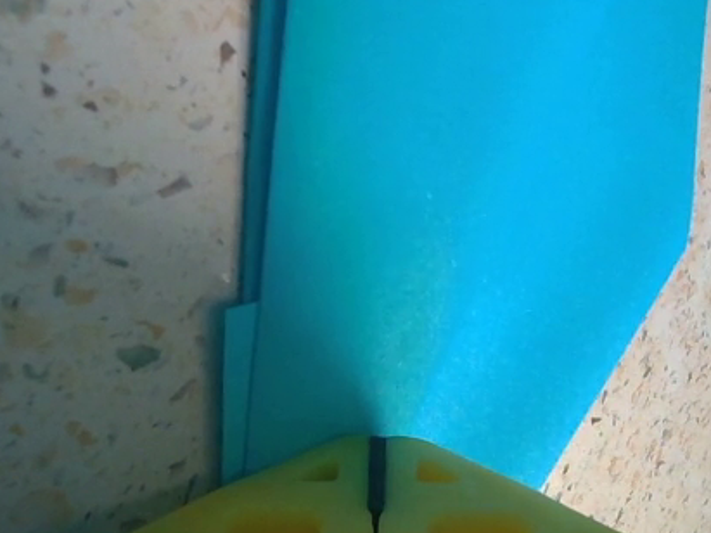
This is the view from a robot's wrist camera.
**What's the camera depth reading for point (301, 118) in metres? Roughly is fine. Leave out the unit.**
0.07

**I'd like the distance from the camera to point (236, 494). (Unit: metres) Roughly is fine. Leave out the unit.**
0.07

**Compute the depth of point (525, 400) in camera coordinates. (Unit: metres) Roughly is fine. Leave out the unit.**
0.12

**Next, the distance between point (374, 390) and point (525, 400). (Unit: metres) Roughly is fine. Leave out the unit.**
0.04

